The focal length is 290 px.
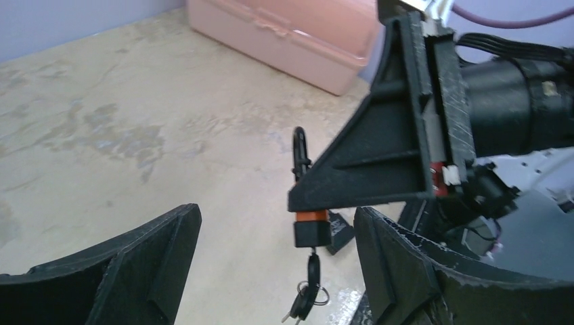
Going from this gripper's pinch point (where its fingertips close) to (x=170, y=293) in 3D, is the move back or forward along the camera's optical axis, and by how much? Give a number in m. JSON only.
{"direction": "back", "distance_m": 0.035}

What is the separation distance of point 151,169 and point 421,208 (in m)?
0.492

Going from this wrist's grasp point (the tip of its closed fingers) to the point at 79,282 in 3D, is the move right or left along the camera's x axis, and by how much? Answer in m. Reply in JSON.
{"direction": "left", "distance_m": 0.040}

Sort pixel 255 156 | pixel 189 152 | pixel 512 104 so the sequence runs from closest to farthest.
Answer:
pixel 512 104, pixel 189 152, pixel 255 156

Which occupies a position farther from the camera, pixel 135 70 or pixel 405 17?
pixel 135 70

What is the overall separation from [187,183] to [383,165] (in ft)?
1.214

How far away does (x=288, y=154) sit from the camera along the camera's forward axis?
1.824 feet

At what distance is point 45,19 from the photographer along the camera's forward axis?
510 mm

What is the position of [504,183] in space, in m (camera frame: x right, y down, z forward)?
(0.331, 0.030, 0.447)

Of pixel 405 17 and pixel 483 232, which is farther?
pixel 483 232

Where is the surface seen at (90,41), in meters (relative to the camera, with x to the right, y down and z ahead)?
(-0.401, -0.244, 0.577)

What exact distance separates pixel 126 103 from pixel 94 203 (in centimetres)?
19.8

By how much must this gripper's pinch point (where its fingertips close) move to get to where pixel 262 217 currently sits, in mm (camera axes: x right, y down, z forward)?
(-37, 61, 319)

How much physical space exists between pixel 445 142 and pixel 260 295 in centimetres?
33.3

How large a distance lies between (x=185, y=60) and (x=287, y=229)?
0.424m

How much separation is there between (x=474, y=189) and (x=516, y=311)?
510 mm

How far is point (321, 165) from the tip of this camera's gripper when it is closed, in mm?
44

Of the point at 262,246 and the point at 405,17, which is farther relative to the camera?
the point at 262,246

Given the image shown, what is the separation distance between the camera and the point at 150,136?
0.493m

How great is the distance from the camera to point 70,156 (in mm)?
433

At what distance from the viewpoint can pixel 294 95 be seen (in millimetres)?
661

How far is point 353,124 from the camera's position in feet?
0.554

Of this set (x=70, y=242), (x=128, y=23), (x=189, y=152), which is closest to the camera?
(x=70, y=242)

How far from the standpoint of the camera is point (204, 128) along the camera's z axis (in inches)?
21.05

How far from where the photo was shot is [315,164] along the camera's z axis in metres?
0.175

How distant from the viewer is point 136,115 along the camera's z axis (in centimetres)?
50.9

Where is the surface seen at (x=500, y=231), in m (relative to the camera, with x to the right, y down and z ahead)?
(0.406, 0.132, 0.559)
